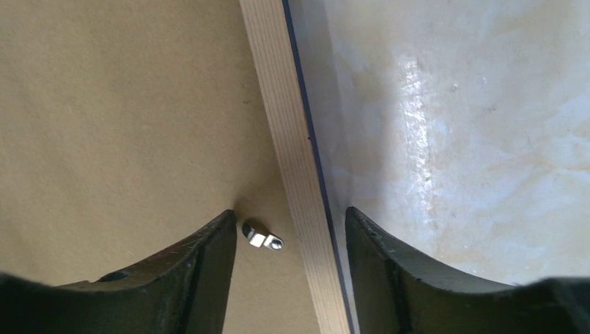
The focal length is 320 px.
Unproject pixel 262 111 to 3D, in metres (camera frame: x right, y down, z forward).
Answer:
(-0.014, -0.024, 0.139)

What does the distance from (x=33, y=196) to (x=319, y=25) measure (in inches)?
6.93

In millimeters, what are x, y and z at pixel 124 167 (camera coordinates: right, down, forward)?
(-85, 0, 158)

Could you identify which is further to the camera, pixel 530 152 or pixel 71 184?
pixel 71 184

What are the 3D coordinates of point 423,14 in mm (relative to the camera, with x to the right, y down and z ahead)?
(49, -58, 119)

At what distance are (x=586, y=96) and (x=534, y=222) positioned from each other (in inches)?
2.23

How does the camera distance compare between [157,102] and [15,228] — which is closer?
[157,102]

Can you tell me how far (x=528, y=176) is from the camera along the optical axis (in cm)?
13.4

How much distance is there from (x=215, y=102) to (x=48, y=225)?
4.98 inches

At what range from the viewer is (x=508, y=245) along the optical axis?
0.146 metres

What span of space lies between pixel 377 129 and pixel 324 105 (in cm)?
2.5

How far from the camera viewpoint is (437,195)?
14.3 cm

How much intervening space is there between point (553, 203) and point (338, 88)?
4.25 inches

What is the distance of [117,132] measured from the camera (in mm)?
151

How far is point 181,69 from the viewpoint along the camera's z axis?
136 millimetres

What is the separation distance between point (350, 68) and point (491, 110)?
60 millimetres

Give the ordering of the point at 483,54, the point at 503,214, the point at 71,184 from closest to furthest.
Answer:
the point at 483,54
the point at 503,214
the point at 71,184

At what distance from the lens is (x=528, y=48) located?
118 millimetres

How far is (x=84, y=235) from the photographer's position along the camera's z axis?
0.581 ft

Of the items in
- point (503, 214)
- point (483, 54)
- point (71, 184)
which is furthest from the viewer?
point (71, 184)

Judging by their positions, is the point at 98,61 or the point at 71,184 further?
the point at 71,184

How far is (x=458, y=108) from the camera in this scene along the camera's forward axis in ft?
0.424

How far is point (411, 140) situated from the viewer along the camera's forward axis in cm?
13.6
